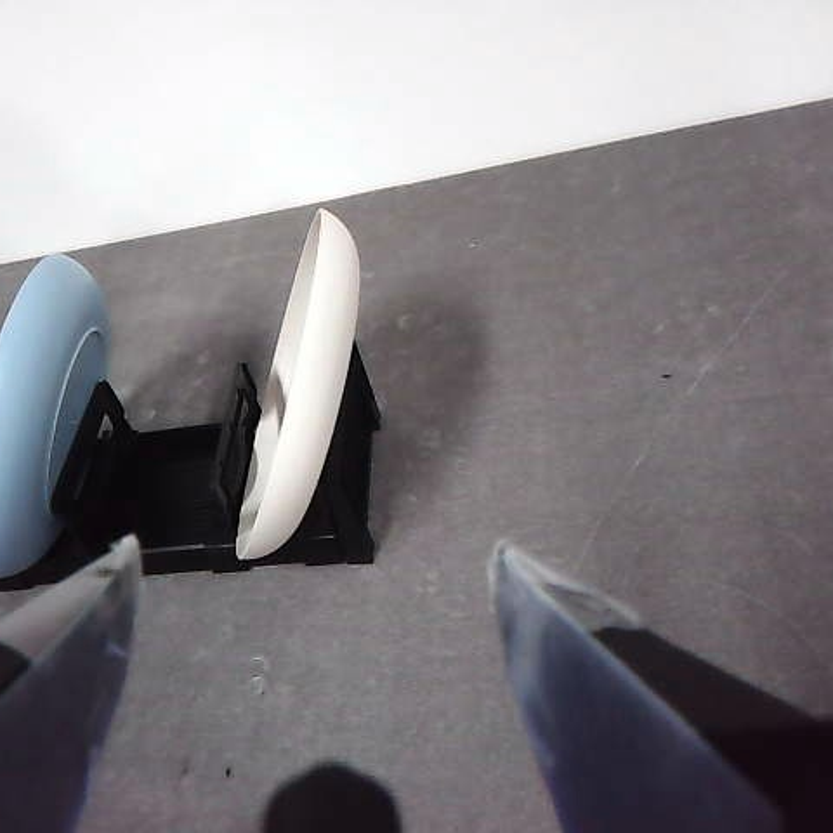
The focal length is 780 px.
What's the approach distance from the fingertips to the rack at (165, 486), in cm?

~37.8 cm

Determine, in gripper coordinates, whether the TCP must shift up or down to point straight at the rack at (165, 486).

down

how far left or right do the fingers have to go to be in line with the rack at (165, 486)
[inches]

4.2 in to the left

